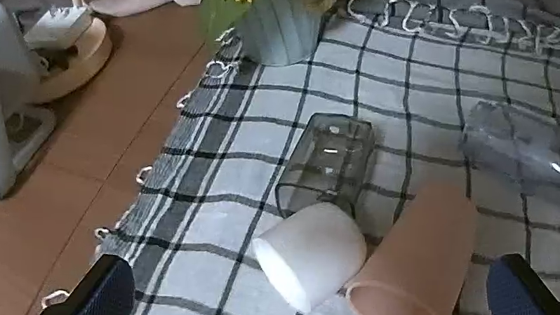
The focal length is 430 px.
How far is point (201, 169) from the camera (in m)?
0.41
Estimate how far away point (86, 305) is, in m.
0.08
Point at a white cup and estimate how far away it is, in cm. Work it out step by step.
Pixel: (316, 249)
Edges: (289, 217), (338, 290)
Apparent size = √((338 − 289)² + (290 − 217)²) = 88 px
Real size ≈ 6.1 cm
Distance = focal length × real size / apparent size = 430 × 6.1 / 88 = 29.8 cm
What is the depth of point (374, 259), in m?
0.28
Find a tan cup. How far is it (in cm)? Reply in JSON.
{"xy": [406, 290], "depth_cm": 24.5}
